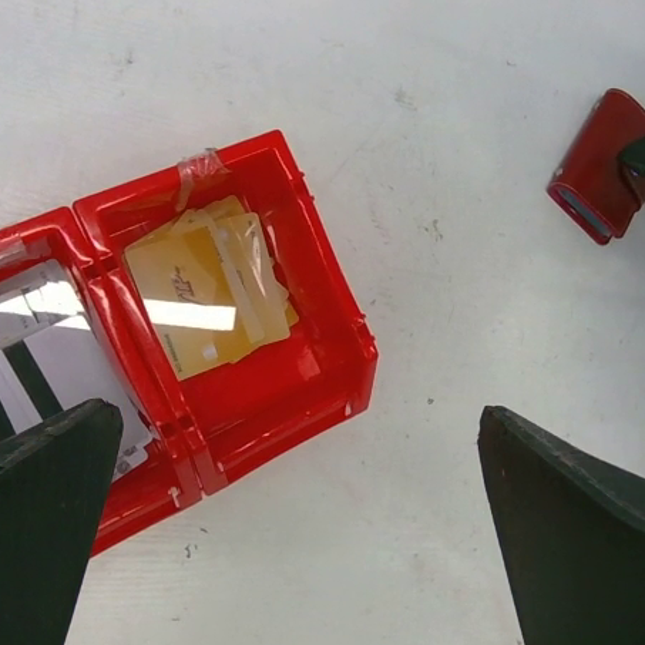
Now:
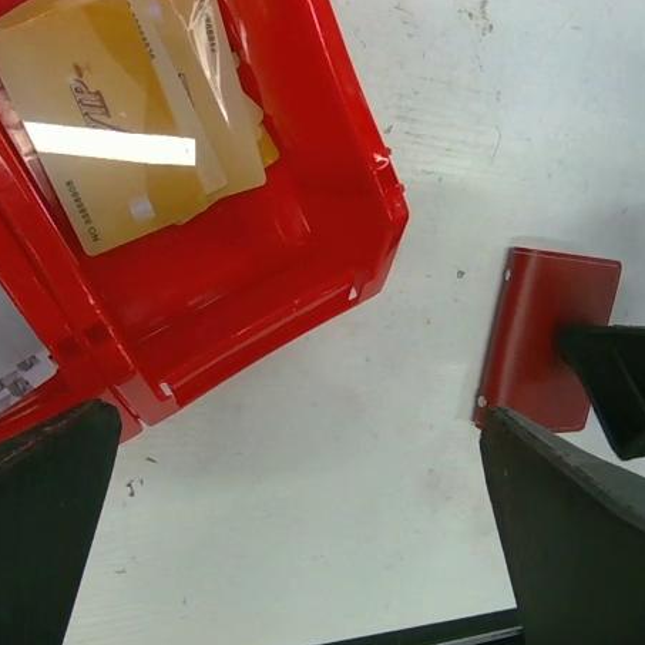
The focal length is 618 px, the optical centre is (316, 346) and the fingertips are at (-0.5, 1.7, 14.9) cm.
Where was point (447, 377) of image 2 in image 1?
[424, 479]
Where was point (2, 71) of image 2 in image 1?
[133, 272]
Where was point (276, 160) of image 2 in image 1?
[297, 322]
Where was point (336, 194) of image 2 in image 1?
[333, 342]
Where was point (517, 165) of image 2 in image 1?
[468, 325]
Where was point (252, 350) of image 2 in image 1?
[279, 446]
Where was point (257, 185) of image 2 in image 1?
[283, 338]
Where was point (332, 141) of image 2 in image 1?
[328, 308]
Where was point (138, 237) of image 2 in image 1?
[206, 370]
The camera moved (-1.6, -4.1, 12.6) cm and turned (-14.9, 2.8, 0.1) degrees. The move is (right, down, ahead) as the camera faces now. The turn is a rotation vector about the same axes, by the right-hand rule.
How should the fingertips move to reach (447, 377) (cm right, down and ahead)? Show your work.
Same point in image 1: (424, 479)
Lens distortion: small
With the camera's turn undone = (424, 479) rotated by (14.9, -2.8, -0.1) degrees = (391, 316)
Disparity in y = 316 - 377 = -61 px
Pixels from centre = 316 - 346 = -30 px
Depth = (focal length × move down - pixels from centre × move ahead) / disparity = (618 × (-4.1) - (-30) × 12.6) / (-61) = (-2533.8 - (-378)) / (-61) = -2155.8 / (-61) = 35.3 cm
Right of the camera = (x - centre x) × depth / focal length = (447 - 316) × 35.3 / 618 = 7.5 cm
Down from the camera = (y - centre y) × depth / focal length = (377 - 346) × 35.3 / 618 = 1.8 cm
From the fingertips = (right, down, depth) - fingertips = (7.5, 1.8, 35.3) - (-0.5, 1.7, 14.9) = (8.0, 0.1, 20.4) cm
If I closed now, would that point be between the fingertips? no
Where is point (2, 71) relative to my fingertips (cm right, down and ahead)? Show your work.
Same point in image 1: (133, 272)
Lens distortion: small
With the camera's turn undone = (133, 272) rotated by (14.9, -2.8, -0.1) degrees = (85, 97)
Disparity in x = 85 - 2 = 83 px
Pixels from centre = 85 - 316 = -231 px
Depth = (focal length × move right - pixels from centre × move ahead) / disparity = (618 × (-1.6) - (-231) × 12.6) / 83 = (-988.8 - (-2910.6)) / 83 = 1921.8 / 83 = 23.2 cm
Right of the camera ≈ -12.0 cm
Down from the camera ≈ -10.4 cm
From the fingertips = (right, down, depth) - fingertips = (-12.0, -10.4, 23.2) - (-0.5, 1.7, 14.9) = (-11.5, -12.1, 8.3) cm
If I closed now, would that point be between the fingertips? no
